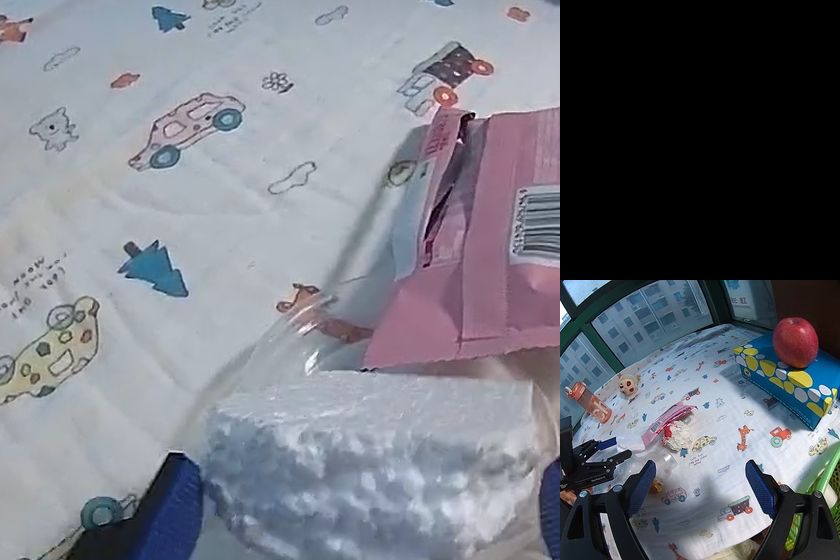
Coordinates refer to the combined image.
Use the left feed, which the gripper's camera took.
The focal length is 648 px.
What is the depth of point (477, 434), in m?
0.105
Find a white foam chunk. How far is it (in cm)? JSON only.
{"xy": [379, 463], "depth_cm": 10.4}
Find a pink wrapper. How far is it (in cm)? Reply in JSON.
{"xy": [525, 264], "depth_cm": 16.1}
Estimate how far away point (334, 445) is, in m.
0.106
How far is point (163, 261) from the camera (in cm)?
21.6
